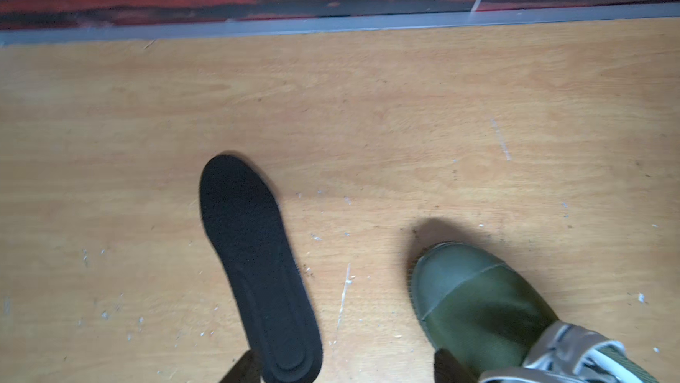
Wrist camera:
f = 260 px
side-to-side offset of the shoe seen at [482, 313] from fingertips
Right: 11.6 cm.

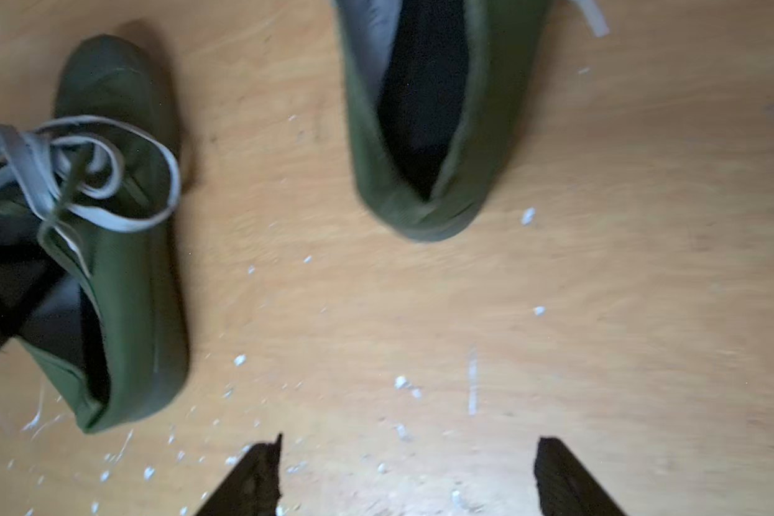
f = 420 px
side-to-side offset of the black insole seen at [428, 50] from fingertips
Right: 1.7 cm.

